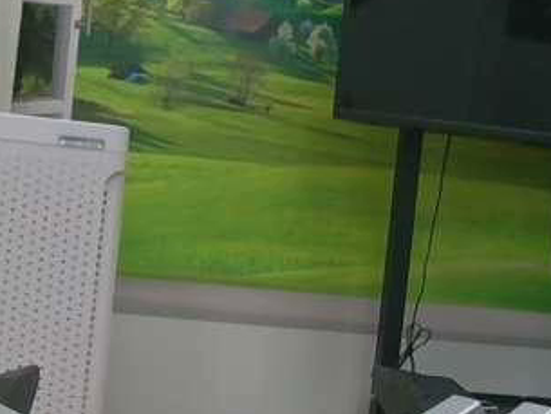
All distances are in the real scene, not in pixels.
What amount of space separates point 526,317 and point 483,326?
109 millimetres

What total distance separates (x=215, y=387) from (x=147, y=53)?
787 millimetres

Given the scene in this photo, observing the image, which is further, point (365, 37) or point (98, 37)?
point (98, 37)

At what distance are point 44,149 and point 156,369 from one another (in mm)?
732

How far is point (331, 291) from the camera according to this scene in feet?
5.581

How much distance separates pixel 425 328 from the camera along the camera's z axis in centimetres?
174.8

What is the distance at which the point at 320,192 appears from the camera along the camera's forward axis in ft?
5.559

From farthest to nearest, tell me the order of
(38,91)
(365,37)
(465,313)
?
(465,313) → (38,91) → (365,37)

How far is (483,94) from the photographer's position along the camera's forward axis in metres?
1.492

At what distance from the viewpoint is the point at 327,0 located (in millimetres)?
1692

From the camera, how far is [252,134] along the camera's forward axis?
5.452 feet

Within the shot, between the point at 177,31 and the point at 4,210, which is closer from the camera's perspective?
the point at 4,210

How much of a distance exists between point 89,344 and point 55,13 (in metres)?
0.843

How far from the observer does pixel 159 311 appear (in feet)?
5.319

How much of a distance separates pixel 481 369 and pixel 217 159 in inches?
31.60

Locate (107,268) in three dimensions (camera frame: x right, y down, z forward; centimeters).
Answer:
(-26.6, 9.7, 110.4)

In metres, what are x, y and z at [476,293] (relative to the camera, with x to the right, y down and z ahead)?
(0.466, 0.206, 1.771)

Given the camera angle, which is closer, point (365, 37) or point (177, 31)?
point (365, 37)

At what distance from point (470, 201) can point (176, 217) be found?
0.697 m

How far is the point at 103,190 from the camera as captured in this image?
108.4cm

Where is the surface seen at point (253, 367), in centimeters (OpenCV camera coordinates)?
(-5.4, 37.5, 166.6)

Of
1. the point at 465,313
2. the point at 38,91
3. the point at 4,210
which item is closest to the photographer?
the point at 4,210

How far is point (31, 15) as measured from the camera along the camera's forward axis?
5.111 ft
